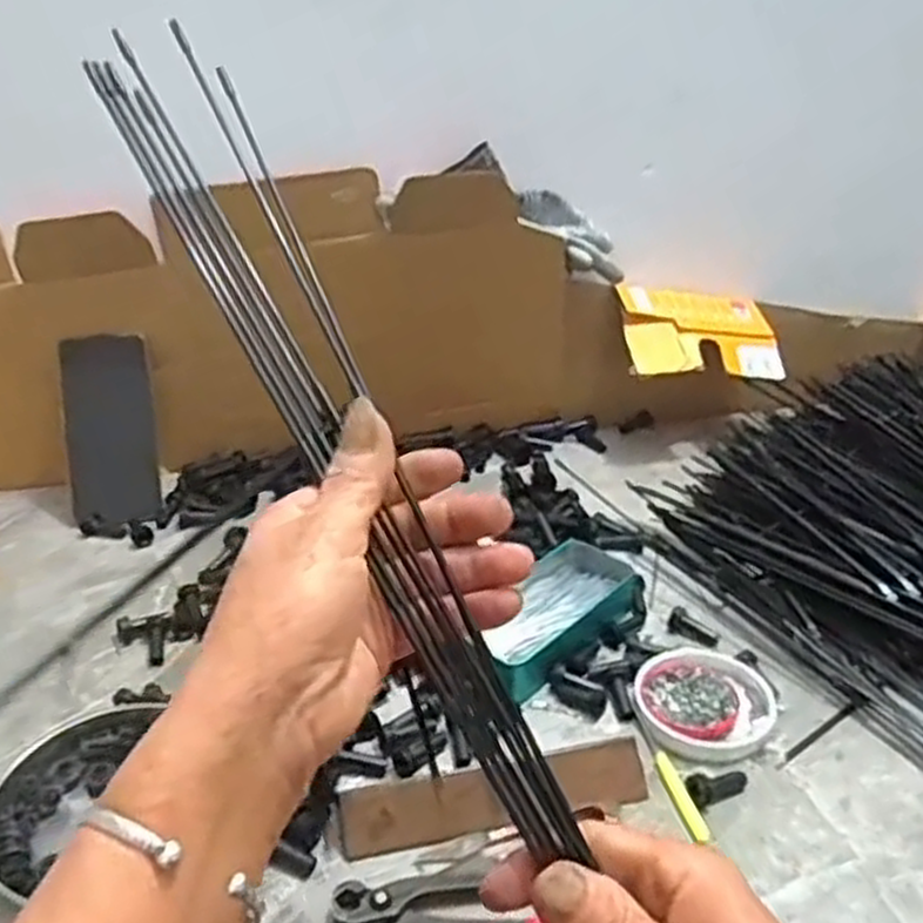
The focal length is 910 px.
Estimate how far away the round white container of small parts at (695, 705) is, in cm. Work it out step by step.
Edge pixels: (633, 703), (776, 703)
Real size parallel to the image plane ≈ 9.5 cm
Apparent size = 776 − 633 = 143 px
Distance = focal length × real size / apparent size = 910 × 9.5 / 143 = 60.5 cm
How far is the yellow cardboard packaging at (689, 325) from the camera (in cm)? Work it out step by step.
Edge pixels: (622, 329), (775, 334)
Real size parallel to the image plane ≈ 15.2 cm
Apparent size = √((775 − 622)² + (334 − 329)²) = 153 px
Distance = focal length × real size / apparent size = 910 × 15.2 / 153 = 90.4 cm
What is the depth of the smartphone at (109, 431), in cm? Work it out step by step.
Edge pixels: (102, 335), (118, 528)
Real size parallel to the image plane ≈ 17.4 cm
Apparent size = √((118 − 102)² + (528 − 335)²) = 194 px
Distance = focal length × real size / apparent size = 910 × 17.4 / 194 = 81.6 cm
